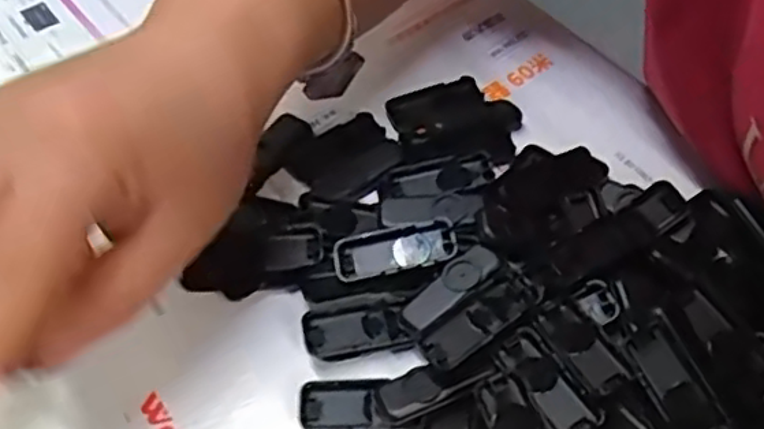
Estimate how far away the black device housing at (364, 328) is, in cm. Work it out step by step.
Edges: (303, 336), (401, 319)
Actual span: about 3.7 cm
Span in pixels = sqrt((401 - 303)^2 + (336 - 319)^2) = 99 px
Focal length: about 760 px
Depth = focal length * actual span / span in pixels = 760 * 3.7 / 99 = 28.4 cm
